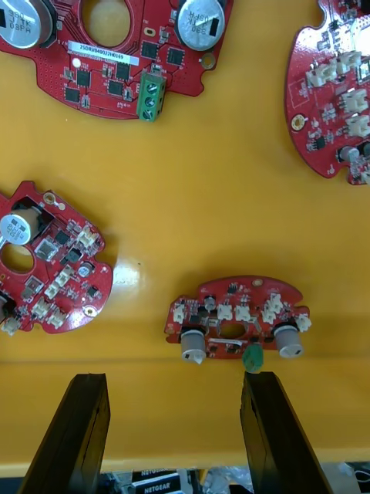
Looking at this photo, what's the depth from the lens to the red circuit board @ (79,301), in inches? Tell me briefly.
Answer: That's 6.8 inches.
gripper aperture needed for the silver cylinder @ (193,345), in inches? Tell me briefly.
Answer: Somewhere near 0.6 inches.
